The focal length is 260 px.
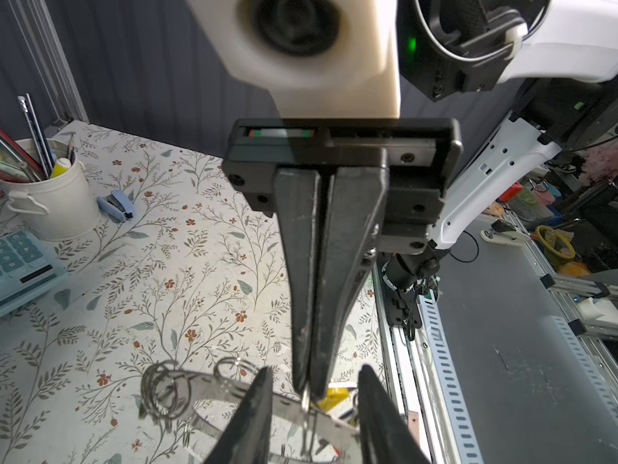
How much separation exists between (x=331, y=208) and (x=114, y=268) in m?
0.46

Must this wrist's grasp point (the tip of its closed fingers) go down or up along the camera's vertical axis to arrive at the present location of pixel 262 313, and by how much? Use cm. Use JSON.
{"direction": "down", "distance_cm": 7.7}

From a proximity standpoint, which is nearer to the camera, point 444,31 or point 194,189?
point 444,31

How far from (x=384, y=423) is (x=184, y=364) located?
379 mm

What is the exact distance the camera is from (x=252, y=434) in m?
0.07

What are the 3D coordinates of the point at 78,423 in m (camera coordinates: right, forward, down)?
(-0.266, 0.304, 0.206)

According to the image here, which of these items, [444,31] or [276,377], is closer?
[444,31]

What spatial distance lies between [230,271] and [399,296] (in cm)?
33.2

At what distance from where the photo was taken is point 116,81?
585mm

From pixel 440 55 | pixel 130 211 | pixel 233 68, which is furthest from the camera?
pixel 130 211

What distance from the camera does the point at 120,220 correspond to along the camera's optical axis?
47.5cm

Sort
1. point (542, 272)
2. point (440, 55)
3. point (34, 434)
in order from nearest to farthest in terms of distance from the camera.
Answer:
point (440, 55)
point (34, 434)
point (542, 272)

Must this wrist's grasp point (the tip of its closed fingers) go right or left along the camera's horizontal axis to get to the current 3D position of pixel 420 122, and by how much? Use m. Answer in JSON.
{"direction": "right", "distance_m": 0.045}

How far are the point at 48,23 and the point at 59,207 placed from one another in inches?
15.06

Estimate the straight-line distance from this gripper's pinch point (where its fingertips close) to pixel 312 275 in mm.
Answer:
36

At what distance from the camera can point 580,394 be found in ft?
1.65

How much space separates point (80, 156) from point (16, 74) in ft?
0.54

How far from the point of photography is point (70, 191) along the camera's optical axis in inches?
15.22

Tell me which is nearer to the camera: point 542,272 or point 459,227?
point 459,227

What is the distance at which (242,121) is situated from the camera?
0.13 metres

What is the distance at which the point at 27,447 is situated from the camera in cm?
28.3

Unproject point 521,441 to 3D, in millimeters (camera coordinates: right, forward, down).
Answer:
(352, 421, 323)

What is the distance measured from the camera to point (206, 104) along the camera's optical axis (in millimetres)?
614

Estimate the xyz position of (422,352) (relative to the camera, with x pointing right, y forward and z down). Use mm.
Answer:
(207, 470, 206)

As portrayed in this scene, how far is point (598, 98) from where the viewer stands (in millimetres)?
266

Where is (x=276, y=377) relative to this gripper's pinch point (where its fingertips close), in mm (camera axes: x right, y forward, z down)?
(-49, 292, 151)

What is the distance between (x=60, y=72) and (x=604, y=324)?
1.36m
